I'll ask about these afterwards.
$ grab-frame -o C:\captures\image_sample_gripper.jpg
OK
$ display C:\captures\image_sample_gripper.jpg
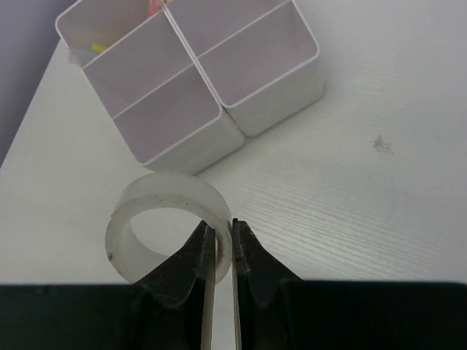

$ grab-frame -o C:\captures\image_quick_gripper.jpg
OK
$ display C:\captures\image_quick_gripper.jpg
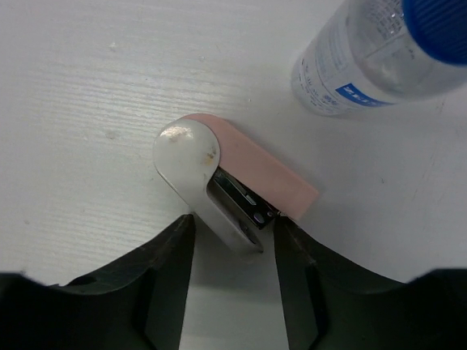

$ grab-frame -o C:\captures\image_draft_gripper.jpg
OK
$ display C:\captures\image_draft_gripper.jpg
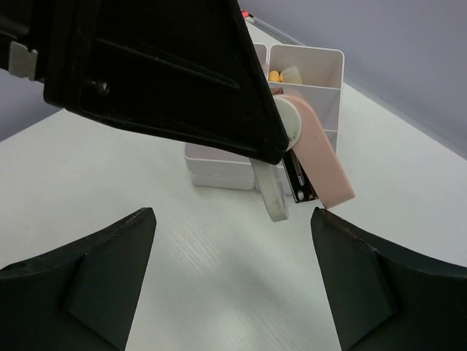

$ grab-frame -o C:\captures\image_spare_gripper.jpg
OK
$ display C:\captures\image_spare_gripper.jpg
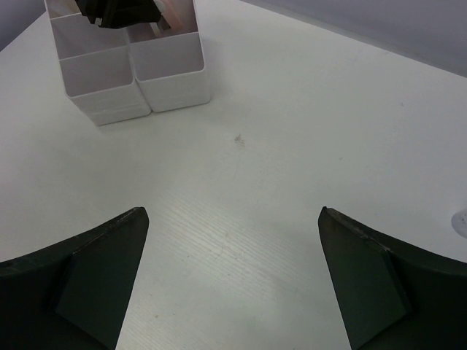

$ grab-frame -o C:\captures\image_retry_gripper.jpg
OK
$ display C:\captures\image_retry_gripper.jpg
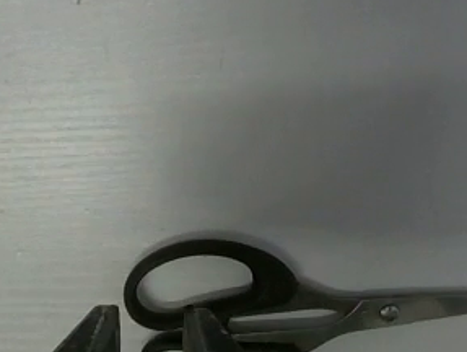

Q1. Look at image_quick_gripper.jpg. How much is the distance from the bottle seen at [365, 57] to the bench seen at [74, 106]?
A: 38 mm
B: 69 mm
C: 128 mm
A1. C: 128 mm

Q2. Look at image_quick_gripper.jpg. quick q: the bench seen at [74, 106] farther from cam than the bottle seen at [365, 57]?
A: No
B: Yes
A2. B: Yes

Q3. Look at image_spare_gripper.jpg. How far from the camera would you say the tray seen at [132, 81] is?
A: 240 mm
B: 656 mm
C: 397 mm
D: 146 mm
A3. C: 397 mm

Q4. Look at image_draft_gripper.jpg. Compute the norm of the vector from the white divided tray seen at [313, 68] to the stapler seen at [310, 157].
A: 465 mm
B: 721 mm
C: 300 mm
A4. C: 300 mm

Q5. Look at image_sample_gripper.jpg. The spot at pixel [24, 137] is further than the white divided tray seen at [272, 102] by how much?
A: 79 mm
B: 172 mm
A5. B: 172 mm

